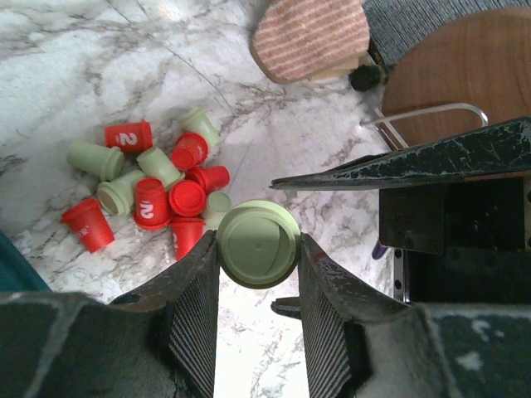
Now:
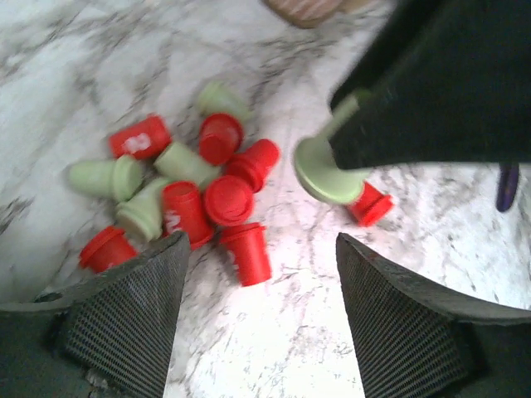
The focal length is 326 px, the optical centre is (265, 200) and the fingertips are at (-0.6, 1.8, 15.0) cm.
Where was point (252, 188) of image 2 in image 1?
[205, 196]
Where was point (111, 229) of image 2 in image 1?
[93, 200]
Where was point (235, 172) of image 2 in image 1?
[195, 180]
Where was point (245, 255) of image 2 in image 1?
[187, 242]
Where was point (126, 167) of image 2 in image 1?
[116, 158]
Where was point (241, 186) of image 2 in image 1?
[197, 193]
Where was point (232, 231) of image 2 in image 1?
[180, 220]
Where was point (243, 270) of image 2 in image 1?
[181, 250]
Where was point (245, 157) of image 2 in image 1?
[205, 174]
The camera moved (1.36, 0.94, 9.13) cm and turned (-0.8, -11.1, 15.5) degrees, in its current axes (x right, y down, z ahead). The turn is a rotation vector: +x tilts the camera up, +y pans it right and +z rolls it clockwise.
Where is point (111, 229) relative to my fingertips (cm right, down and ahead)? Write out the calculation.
In image 1: (93, 200)
Lens distortion: small
Corrected for the turn = (93, 200) rotated by (0.8, 11.1, -15.5) degrees = (172, 230)
Disparity in x = 172 - 111 = 61 px
Pixels from centre = 172 - 265 = -93 px
Depth = (focal length * move right - pixels from centre * move ahead) / disparity = (326 * 1.36 - (-93) * 9.13) / 61 = (443.36 - (-849.09)) / 61 = 1292.45 / 61 = 21.2 cm
Right of the camera = (x - centre x) * depth / focal length = (111 - 265) * 21.2 / 326 = -10.0 cm
Down from the camera = (y - centre y) * depth / focal length = (229 - 200) * 21.2 / 326 = 1.9 cm
Offset = (right, down, depth) - fingertips = (-10.0, 1.9, 21.2) - (-0.6, 1.8, 15.0) = (-9.4, 0.1, 6.2) cm
Would closing now pinch that exact spot? no
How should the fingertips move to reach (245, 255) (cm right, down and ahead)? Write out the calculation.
In image 1: (187, 242)
Lens distortion: small
Corrected for the turn = (187, 242) rotated by (0.8, 11.1, -15.5) degrees = (264, 247)
Disparity in x = 264 - 245 = 19 px
Pixels from centre = 264 - 265 = -1 px
Depth = (focal length * move right - pixels from centre * move ahead) / disparity = (326 * 1.36 - (-1) * 9.13) / 19 = (443.36 - (-9.13)) / 19 = 452.49 / 19 = 23.8 cm
Right of the camera = (x - centre x) * depth / focal length = (245 - 265) * 23.8 / 326 = -1.5 cm
Down from the camera = (y - centre y) * depth / focal length = (255 - 200) * 23.8 / 326 = 4.0 cm
Offset = (right, down, depth) - fingertips = (-1.5, 4.0, 23.8) - (-0.6, 1.8, 15.0) = (-0.9, 2.2, 8.8) cm
Would closing now pinch that exact spot? no
